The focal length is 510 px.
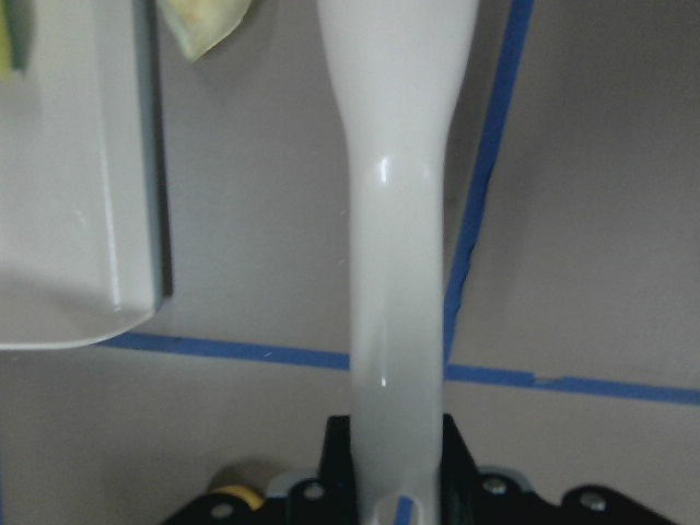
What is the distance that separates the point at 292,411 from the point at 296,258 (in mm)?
88

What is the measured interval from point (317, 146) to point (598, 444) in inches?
9.12

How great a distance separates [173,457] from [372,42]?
257mm

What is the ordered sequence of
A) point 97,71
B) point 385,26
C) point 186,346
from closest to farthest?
point 385,26, point 97,71, point 186,346

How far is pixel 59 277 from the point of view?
0.247m

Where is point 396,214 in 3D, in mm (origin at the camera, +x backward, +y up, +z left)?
(-118, 10, -9)

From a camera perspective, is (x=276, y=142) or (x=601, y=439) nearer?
(x=276, y=142)

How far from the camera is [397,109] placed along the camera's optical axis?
115 mm

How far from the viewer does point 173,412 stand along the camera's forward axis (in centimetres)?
27.5

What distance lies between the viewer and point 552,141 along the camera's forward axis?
23.8 centimetres

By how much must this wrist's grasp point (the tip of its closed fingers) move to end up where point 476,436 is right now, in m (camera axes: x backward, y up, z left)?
(-0.127, -0.041, -0.057)

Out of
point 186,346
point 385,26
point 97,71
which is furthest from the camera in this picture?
point 186,346

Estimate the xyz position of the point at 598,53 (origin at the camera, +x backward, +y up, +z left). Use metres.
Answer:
(-0.227, 0.093, -0.109)

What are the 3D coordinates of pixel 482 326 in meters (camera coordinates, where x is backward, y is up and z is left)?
(-0.266, -0.035, -0.066)

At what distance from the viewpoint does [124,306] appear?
252 millimetres

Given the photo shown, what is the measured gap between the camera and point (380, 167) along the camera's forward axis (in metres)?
0.117

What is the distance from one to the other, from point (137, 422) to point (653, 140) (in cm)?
30.1

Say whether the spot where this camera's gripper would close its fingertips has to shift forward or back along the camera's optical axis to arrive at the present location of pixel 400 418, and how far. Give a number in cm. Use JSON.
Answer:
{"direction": "back", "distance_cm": 3.7}

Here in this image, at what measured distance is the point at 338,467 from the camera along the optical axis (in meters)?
0.125

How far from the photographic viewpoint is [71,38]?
21.4cm

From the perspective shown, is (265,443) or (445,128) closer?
(445,128)

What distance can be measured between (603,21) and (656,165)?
0.073 metres

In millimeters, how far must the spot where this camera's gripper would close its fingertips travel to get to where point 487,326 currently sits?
124

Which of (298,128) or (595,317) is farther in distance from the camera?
(595,317)

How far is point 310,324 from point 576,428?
0.538ft

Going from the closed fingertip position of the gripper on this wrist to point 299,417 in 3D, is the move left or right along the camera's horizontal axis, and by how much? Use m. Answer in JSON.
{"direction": "left", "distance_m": 0.042}

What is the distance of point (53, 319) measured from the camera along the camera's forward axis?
244mm
